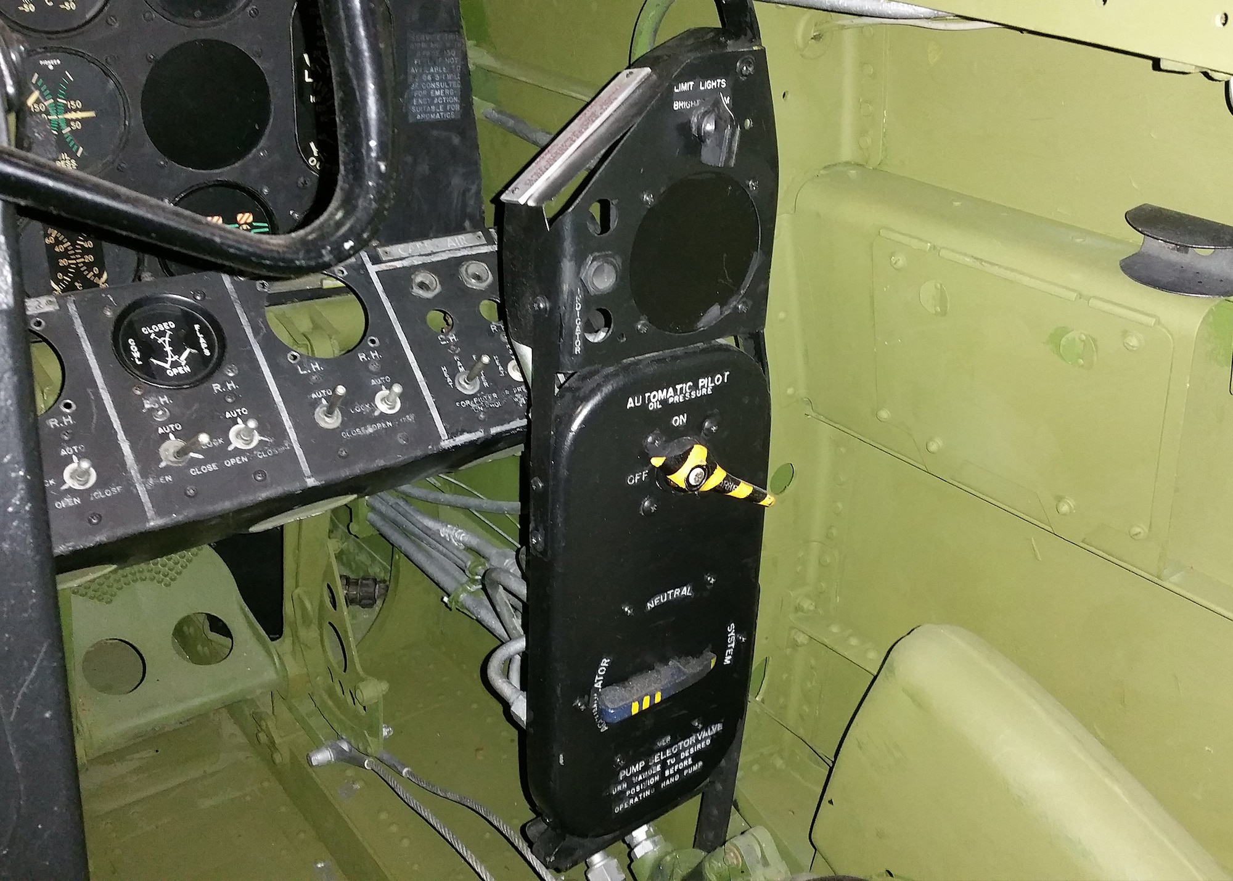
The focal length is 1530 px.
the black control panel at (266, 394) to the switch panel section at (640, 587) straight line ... 21.4 centimeters
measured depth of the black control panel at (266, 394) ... 77.6 centimeters
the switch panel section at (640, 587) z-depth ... 74.9 centimeters
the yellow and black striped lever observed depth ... 73.3 centimeters
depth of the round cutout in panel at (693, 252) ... 71.7 centimeters
